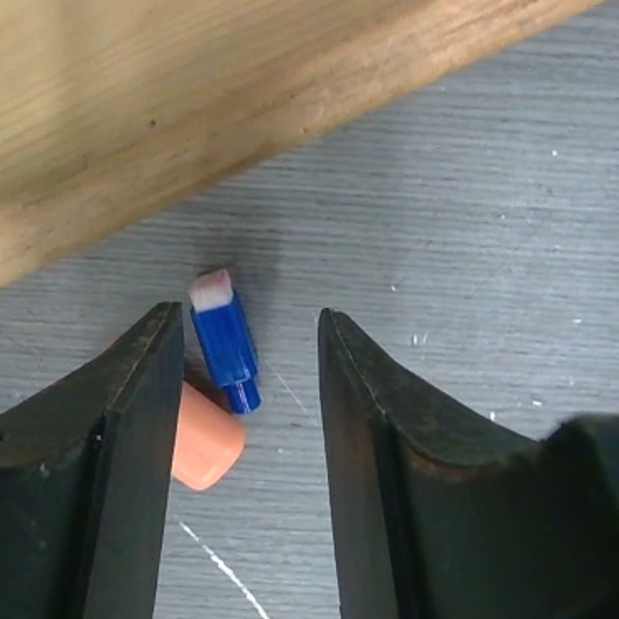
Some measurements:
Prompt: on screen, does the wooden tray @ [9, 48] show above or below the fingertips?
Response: above

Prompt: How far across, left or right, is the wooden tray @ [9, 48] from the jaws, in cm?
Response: left: 6

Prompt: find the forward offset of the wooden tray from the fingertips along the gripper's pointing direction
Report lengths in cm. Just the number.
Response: 6

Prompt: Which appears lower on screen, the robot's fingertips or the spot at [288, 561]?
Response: the spot at [288, 561]

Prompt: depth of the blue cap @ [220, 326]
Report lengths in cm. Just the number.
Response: 18

